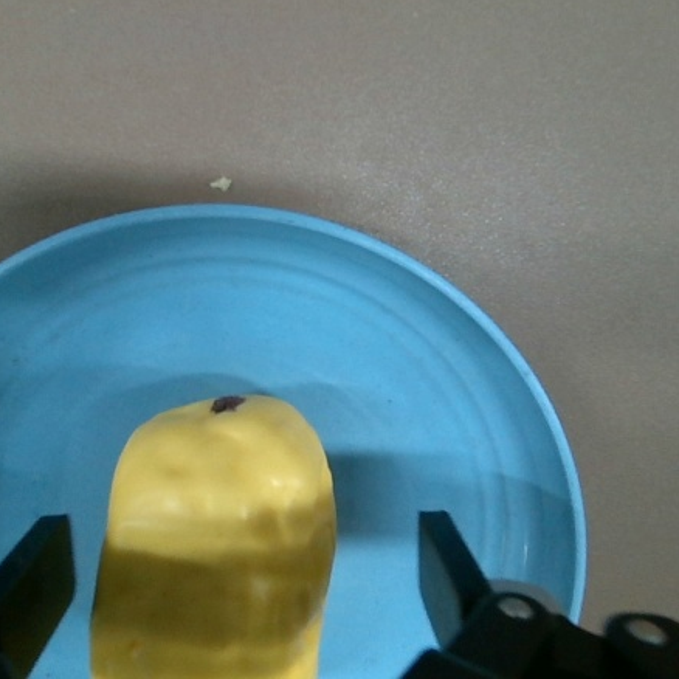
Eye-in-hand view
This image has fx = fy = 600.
To push the potato off the nearer of the photo's left and right edges, which side of it do I poke, left or right?
=> right
The potato sits toward which compass direction, west or east, if this photo was taken with the camera level and looking south?
=> east
